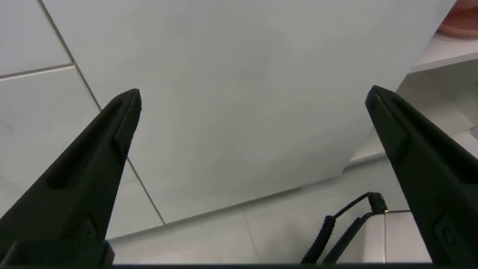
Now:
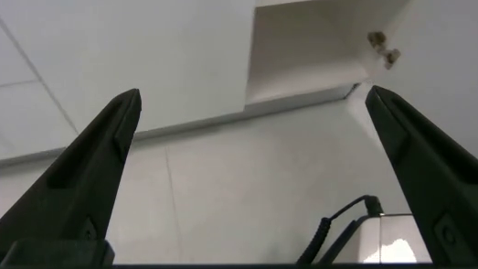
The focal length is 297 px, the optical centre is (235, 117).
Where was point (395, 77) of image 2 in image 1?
out of view
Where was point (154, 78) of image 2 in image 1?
[269, 166]
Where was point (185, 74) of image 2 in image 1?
[303, 157]
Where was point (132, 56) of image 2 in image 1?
[257, 151]
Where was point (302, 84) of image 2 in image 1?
hidden
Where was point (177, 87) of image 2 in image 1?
[288, 169]
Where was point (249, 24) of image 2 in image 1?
hidden
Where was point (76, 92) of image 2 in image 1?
[176, 193]
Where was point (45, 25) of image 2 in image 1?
[169, 139]
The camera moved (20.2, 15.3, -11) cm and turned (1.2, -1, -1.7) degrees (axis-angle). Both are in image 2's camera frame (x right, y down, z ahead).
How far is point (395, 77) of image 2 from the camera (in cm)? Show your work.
Match in image 1: out of view, so can't triangulate
Depth ≈ 67.7 cm
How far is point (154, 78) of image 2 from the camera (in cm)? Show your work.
Match in image 1: (269, 166)
Lens distortion: small
With the camera's turn undone = (269, 166) rotated by (-1.2, 1, 1.7) degrees = (273, 174)
Shift in x = 273 − 154 = 119 px
Pixels from centre = 273 − 235 = 38 px
Depth = (focal length × move right − pixels from centre × move ahead) / shift = (297 × 20.2 − 38 × (-11)) / 119 = (5999.4 − (-418)) / 119 = 6417.4 / 119 = 53.9 cm
